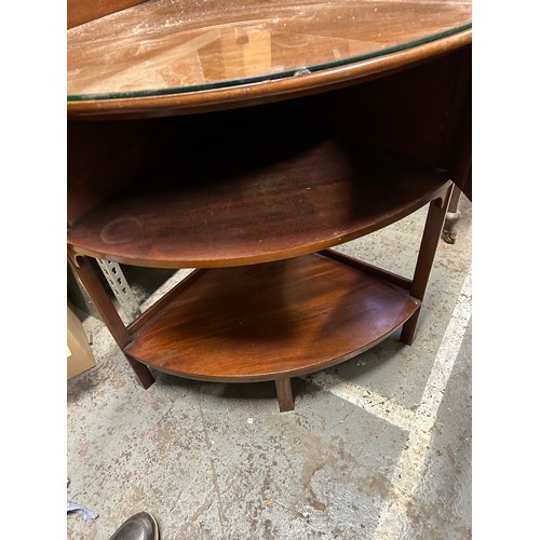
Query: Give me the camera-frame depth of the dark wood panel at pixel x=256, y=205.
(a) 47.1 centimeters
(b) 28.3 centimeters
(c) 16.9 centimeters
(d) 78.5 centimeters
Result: d
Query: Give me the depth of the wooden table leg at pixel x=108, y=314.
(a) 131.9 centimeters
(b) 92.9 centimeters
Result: b
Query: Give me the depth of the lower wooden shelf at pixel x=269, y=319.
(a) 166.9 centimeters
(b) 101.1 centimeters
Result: b
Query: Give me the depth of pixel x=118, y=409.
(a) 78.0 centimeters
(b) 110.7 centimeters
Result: b
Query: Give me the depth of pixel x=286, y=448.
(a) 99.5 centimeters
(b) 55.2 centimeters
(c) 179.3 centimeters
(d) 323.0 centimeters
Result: a
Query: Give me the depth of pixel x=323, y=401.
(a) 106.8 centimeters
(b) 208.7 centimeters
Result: a
